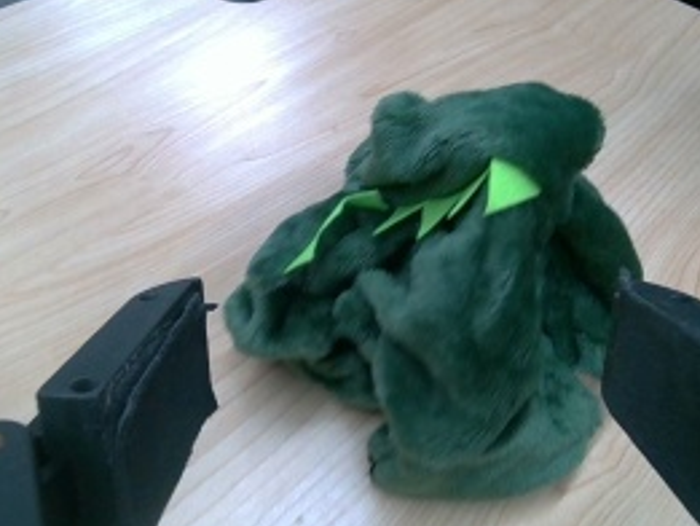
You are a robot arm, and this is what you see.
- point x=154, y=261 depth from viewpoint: 11.2 in.
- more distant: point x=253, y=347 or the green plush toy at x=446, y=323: Point x=253, y=347.
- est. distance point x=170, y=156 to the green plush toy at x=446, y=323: 8.6 in.
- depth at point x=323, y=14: 16.7 in.
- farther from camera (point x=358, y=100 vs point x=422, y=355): Point x=358, y=100.
